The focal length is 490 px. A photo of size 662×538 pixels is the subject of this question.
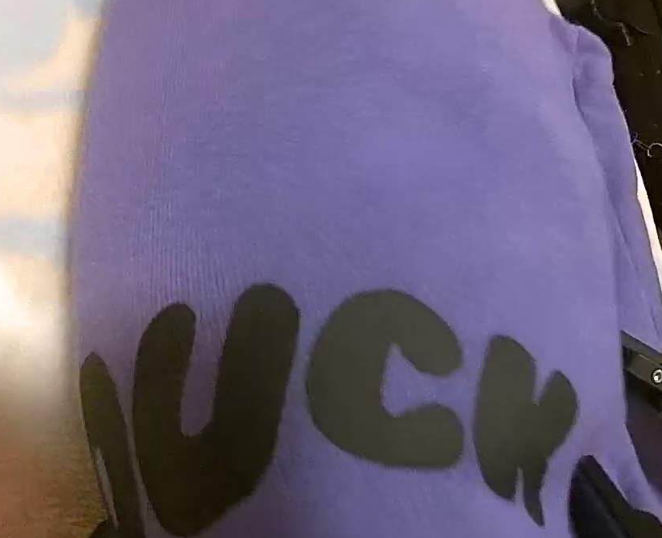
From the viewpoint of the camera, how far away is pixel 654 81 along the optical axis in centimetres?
79.9

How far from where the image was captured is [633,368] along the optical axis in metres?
0.164

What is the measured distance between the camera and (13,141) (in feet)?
0.384

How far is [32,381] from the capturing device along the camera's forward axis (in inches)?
4.18

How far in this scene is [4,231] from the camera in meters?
0.111

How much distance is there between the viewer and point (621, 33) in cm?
83.8

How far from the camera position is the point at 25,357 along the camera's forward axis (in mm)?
107

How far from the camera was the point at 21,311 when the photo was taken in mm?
109
